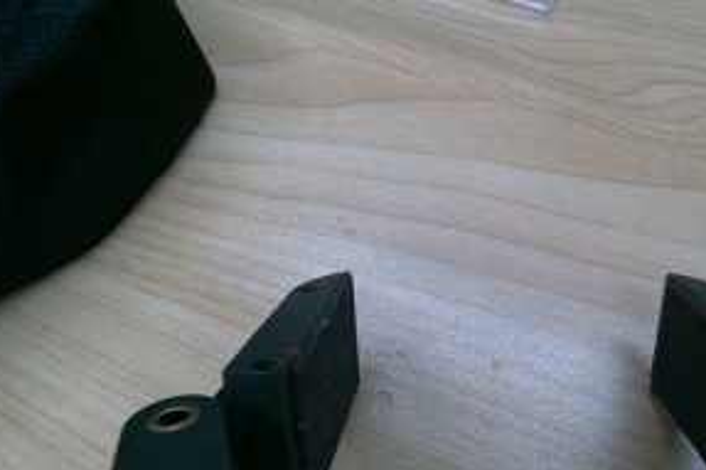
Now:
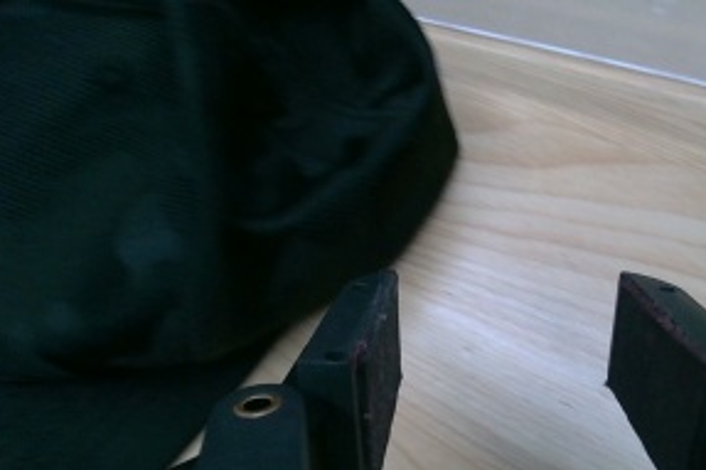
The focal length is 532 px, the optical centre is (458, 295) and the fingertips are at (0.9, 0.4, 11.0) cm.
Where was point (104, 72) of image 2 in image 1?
out of view
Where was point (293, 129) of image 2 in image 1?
out of view
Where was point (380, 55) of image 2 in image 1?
out of view
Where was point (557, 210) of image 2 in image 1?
[338, 162]
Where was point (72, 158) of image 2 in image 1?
out of view
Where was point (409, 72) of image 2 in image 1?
out of view
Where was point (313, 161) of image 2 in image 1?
out of view
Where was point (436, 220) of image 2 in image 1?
[174, 180]
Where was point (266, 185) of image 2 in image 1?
out of view
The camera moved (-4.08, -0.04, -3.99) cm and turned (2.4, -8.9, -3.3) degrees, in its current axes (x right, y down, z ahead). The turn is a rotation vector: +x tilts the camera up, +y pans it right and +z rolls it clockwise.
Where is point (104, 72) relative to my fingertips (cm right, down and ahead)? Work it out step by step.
In image 1: out of view, so can't triangulate
Depth ≈ 13.2 cm
Right of the camera = (x - centre x) * depth / focal length = (104 - 458) * 13.2 / 532 = -8.8 cm
Down from the camera = (y - centre y) * depth / focal length = (72 - 295) * 13.2 / 532 = -5.5 cm
From the fingertips = (right, down, depth) - fingertips = (-8.8, -5.5, 13.2) - (0.9, 0.4, 11.0) = (-9.7, -5.9, 2.2) cm
Between the fingers? no
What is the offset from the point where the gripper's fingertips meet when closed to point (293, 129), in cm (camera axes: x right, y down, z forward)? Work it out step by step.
In image 1: out of view, so can't triangulate
Depth ≈ 15.5 cm
Right of the camera = (x - centre x) * depth / focal length = (293 - 458) * 15.5 / 532 = -4.8 cm
Down from the camera = (y - centre y) * depth / focal length = (129 - 295) * 15.5 / 532 = -4.8 cm
From the fingertips = (right, down, depth) - fingertips = (-4.8, -4.8, 15.5) - (0.9, 0.4, 11.0) = (-5.7, -5.2, 4.5) cm
Between the fingers? no
